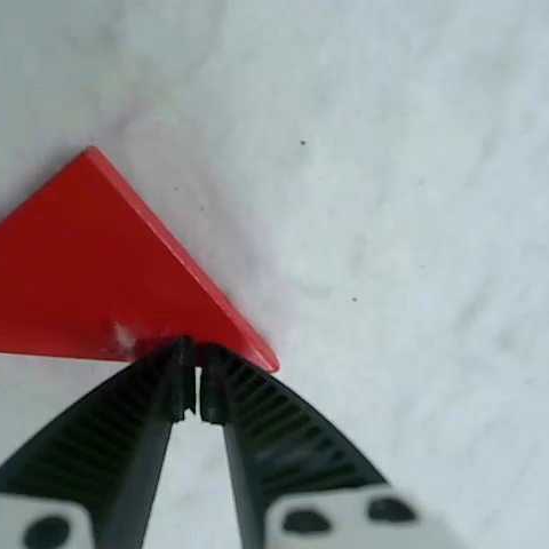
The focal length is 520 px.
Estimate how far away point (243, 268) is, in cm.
12.4
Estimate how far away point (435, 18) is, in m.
0.109
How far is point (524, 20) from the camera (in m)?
0.110
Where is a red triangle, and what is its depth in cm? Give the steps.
Pixel: (82, 276)
Edges: (74, 357), (90, 148)
Size in pixels = √((90 − 74)² + (357 − 148)²) = 210 px
Real size ≈ 4.8 cm
Depth = focal length × real size / size in pixels = 520 × 4.8 / 210 = 11.9 cm
